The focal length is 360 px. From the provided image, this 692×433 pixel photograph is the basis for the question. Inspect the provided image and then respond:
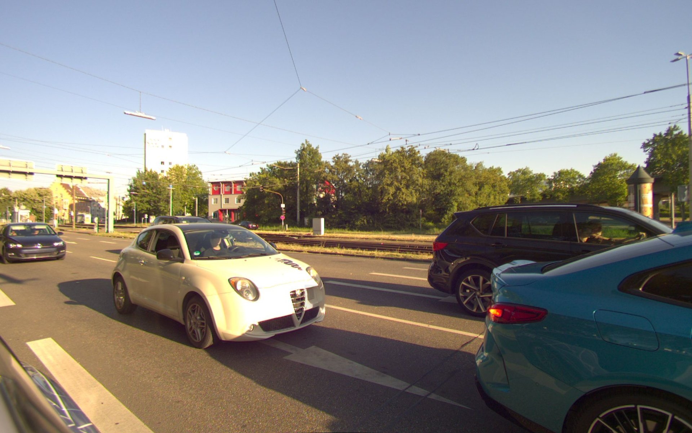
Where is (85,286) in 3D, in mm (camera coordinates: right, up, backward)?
(-5978, -1615, -8429)

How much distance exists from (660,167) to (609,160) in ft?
47.7

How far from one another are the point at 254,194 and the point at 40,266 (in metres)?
65.3

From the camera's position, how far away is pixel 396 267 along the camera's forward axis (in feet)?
37.5

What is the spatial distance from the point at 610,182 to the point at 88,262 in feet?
280

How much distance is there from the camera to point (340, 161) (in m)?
55.4

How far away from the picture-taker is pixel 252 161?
26.4m

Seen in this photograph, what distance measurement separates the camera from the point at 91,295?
24.1 feet

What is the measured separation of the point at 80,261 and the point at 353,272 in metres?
10.9

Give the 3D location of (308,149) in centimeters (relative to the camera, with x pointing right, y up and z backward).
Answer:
(-556, 1103, -6171)

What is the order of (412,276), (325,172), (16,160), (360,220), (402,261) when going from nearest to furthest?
(412,276)
(402,261)
(16,160)
(360,220)
(325,172)

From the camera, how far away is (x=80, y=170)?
36.5m

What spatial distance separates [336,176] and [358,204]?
612 centimetres

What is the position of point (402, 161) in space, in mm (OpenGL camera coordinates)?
(8058, 6874, -47113)

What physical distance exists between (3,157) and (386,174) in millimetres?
38747

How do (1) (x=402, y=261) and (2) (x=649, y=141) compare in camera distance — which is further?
(2) (x=649, y=141)

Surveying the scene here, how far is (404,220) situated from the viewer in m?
48.1

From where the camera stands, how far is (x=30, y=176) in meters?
33.5

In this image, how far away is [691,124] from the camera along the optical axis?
2832cm

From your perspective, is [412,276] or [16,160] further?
[16,160]

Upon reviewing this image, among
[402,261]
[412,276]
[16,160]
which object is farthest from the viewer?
[16,160]

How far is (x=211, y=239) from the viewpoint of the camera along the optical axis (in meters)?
6.05

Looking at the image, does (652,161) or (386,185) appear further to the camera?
(652,161)
